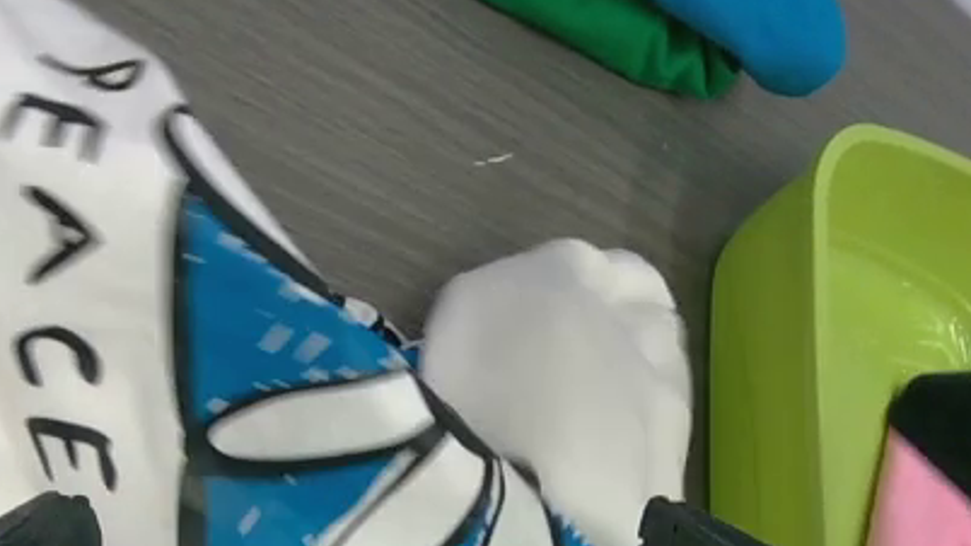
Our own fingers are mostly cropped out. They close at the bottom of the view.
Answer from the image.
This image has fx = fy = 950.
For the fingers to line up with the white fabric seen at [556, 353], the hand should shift 63 millimeters to the right.
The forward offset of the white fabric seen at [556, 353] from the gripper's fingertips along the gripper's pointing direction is 143 millimeters.
